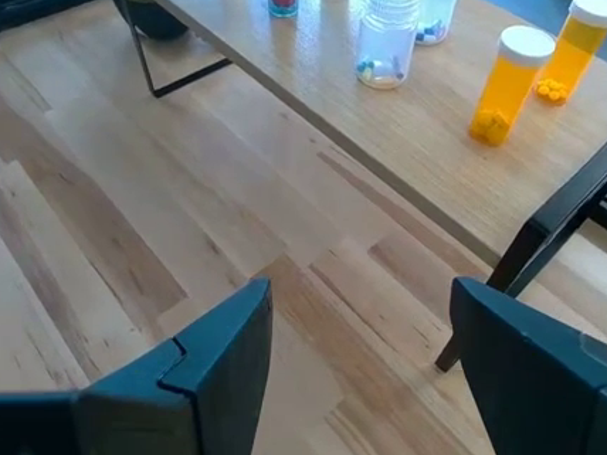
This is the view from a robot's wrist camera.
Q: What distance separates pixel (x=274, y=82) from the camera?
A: Approximately 29.4 centimetres.
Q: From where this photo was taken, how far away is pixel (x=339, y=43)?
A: Approximately 31.7 centimetres.
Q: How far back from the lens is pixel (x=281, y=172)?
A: Approximately 44.2 centimetres.
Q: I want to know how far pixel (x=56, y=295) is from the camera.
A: Approximately 36.5 centimetres.
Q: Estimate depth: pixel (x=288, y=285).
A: Approximately 37.2 centimetres.
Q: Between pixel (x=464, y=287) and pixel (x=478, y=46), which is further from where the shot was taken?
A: Pixel (x=478, y=46).
